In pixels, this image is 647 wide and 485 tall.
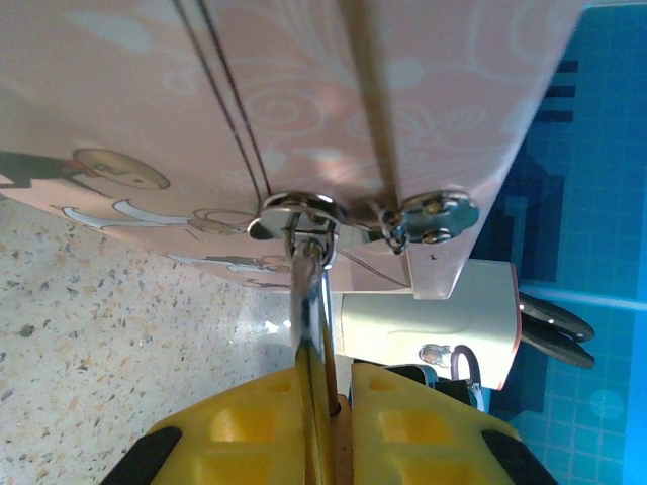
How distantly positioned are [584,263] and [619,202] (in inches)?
4.27

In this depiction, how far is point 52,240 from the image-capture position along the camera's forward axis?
4.23 inches

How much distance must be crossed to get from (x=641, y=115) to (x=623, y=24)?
0.155 meters

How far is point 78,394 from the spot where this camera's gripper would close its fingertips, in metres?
0.084

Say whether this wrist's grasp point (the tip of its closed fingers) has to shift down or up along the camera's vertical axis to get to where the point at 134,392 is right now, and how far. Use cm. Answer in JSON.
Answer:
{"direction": "down", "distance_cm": 2.2}

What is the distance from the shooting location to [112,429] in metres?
0.137

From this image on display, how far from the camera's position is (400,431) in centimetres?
7.0

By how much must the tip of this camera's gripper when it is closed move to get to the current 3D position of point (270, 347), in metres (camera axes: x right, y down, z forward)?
(-0.038, 0.039, 0.180)

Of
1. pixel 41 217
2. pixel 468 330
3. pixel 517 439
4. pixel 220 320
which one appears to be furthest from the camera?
pixel 468 330

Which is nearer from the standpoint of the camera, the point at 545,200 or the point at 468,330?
the point at 468,330

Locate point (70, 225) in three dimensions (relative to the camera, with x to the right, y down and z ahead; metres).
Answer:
(-0.073, -0.005, 0.113)

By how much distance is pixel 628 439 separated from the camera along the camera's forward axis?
1.893 feet

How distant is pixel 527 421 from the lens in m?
0.614

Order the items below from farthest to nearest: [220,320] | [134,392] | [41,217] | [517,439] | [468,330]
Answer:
[468,330], [220,320], [134,392], [41,217], [517,439]

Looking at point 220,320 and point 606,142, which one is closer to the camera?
point 220,320

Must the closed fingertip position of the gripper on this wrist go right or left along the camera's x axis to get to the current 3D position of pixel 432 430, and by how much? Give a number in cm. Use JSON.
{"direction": "right", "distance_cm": 1.8}

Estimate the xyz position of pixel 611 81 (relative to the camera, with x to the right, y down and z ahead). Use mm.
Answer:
(466, -260, 630)

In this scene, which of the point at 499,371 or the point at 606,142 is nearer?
the point at 499,371

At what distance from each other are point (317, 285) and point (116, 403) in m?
0.113

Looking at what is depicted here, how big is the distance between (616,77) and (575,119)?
0.089 meters

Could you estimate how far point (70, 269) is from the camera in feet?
0.374

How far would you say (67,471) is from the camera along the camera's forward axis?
0.121 meters

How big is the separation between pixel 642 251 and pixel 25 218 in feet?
2.463

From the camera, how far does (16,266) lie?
0.099 m

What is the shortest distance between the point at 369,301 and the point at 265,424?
42.3 centimetres

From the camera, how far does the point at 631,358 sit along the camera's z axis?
0.585m

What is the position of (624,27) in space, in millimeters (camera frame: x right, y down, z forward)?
(488, -348, 633)
